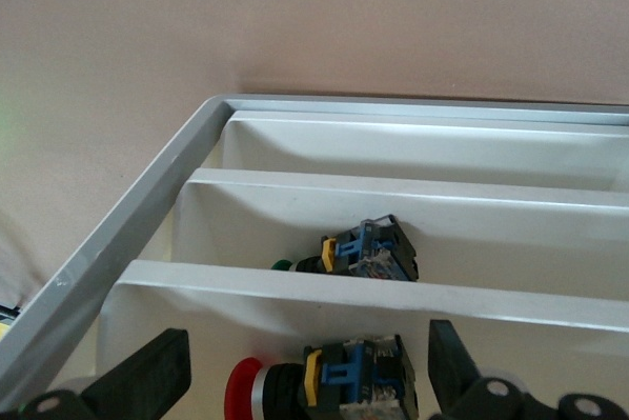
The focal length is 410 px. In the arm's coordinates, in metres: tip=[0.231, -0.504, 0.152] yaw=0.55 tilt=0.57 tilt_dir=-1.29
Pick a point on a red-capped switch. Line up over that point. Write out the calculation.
Red-capped switch: at (321, 391)
Going straight down, the gripper lands at: (312, 328)
Error right in the picture: about 0.007 m
Error up in the picture: about -0.010 m
Picture right, in the arm's axes = (cos(yaw), sin(yaw)) = (cos(0.55), sin(0.55)) = (0.853, 0.523)
Picture up, in the arm's axes = (-sin(yaw), cos(yaw)) = (-0.523, 0.853)
Move = error right * picture right + error up * picture up = 0.007 * (0.853, 0.523) + (-0.010) * (-0.523, 0.853) = (0.011, -0.005) m
Target = tip + move = (0.231, -0.504) + (0.011, -0.005) = (0.242, -0.509) m
Distance to move = sqrt(0.011^2 + (-0.005)^2) = 0.012 m
Lined up before moving (within 0.02 m)? 0.012 < 0.02, so yes
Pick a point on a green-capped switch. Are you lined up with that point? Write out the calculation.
Green-capped switch: at (364, 252)
Going straight down, the gripper lands at: (312, 328)
Error right in the picture: about 0.017 m
Error up in the picture: about 0.001 m
Picture right, in the arm's axes = (cos(yaw), sin(yaw)) = (cos(0.55), sin(0.55)) = (0.853, 0.523)
Picture up, in the arm's axes = (-sin(yaw), cos(yaw)) = (-0.523, 0.853)
Move = error right * picture right + error up * picture up = 0.017 * (0.853, 0.523) + 0.001 * (-0.523, 0.853) = (0.014, 0.010) m
Target = tip + move = (0.231, -0.504) + (0.014, 0.010) = (0.245, -0.494) m
Distance to move = sqrt(0.014^2 + 0.010^2) = 0.017 m
Lined up (within 0.02 m)? 0.017 < 0.02, so yes
